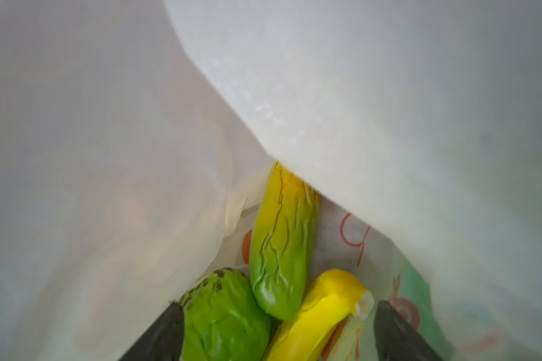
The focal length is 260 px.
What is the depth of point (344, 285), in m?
0.172
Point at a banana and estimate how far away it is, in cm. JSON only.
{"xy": [314, 331], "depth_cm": 17.3}
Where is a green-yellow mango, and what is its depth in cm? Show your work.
Position in the image: (281, 252)
Opposite edges: (251, 236), (313, 247)
Size in pixels = √((313 − 251)² + (247 − 236)²) = 63 px
True size ≈ 4.6 cm
Distance from the camera = focal length × true size ÷ size in pixels = 260 × 4.6 ÷ 63 = 19.0 cm
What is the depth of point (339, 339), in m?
0.180
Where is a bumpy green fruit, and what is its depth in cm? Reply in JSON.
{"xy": [226, 334], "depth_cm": 17.0}
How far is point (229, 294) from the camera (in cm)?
18.0
